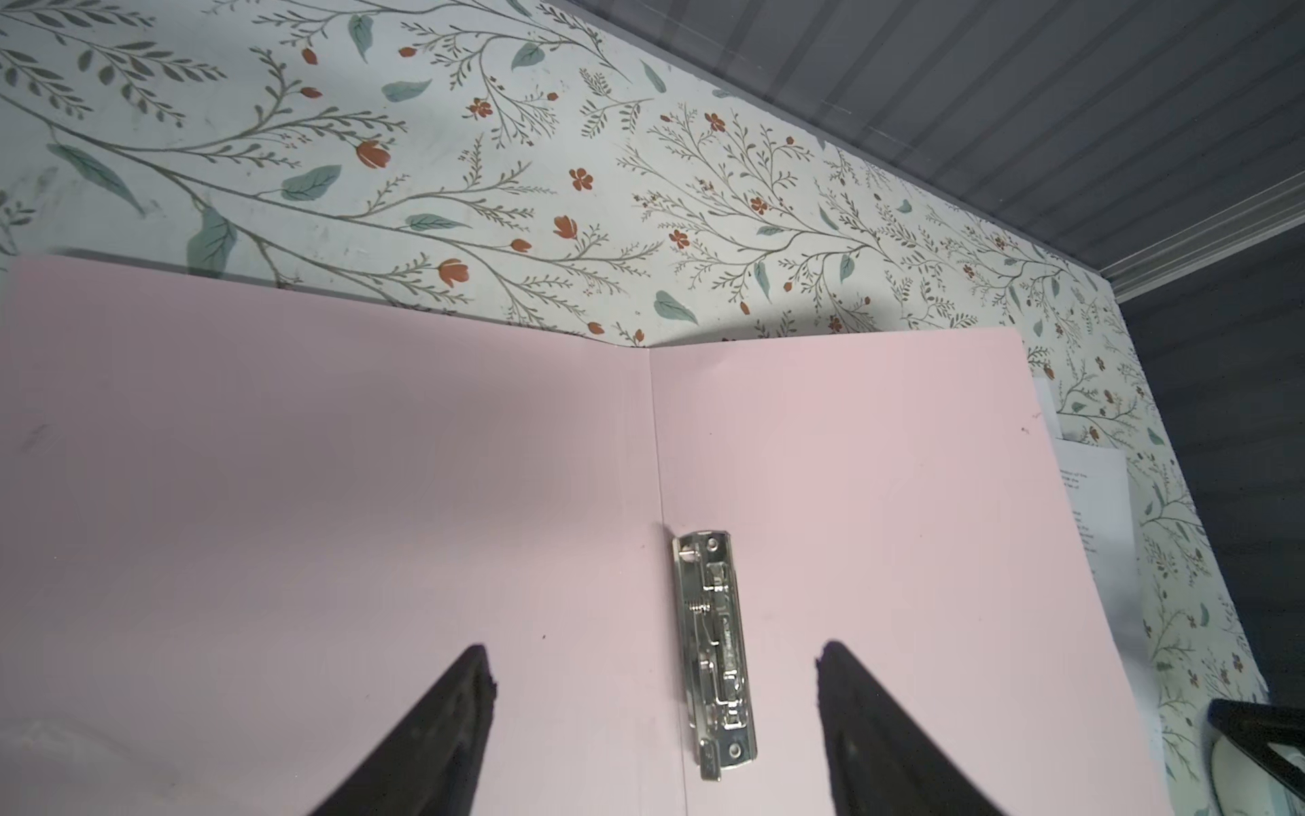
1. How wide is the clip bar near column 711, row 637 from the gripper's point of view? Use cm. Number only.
3.1
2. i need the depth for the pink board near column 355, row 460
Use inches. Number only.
7.8
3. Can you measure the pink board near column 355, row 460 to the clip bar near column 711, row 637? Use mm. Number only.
181
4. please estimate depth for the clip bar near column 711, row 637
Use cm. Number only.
22.4
